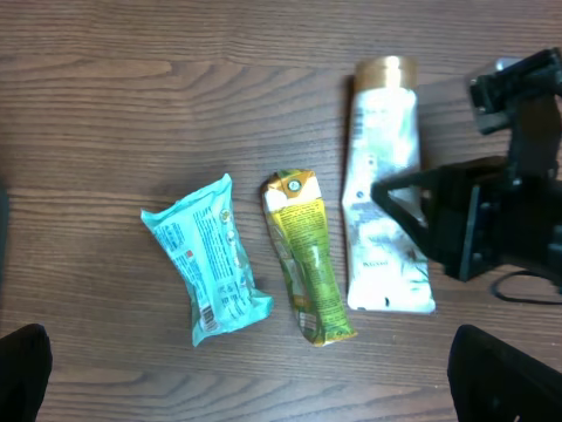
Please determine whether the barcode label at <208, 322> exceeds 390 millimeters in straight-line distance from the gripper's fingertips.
no
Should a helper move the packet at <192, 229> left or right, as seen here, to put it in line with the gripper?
right
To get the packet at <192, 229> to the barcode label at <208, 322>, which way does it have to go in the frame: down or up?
down
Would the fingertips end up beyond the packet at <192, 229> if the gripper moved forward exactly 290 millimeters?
yes
